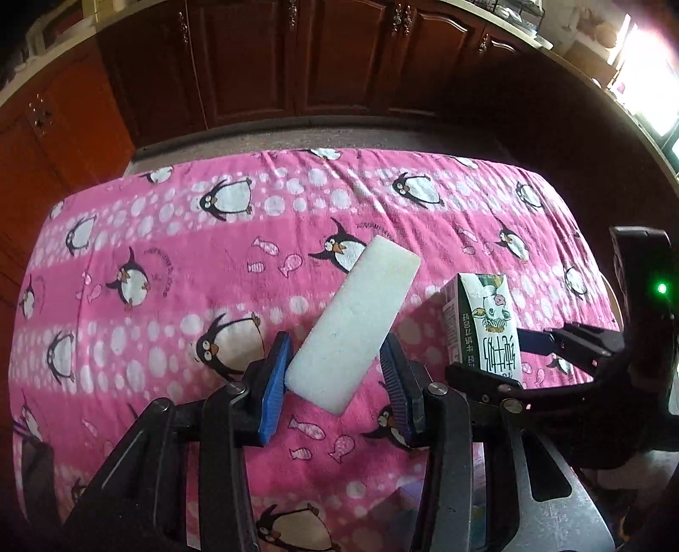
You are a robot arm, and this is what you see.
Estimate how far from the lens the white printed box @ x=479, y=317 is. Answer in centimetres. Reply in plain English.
About 16 cm from the camera.

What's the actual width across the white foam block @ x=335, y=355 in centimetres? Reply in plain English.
roughly 3 cm

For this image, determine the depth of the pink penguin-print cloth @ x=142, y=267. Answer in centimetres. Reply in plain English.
Roughly 18 cm from the viewpoint.

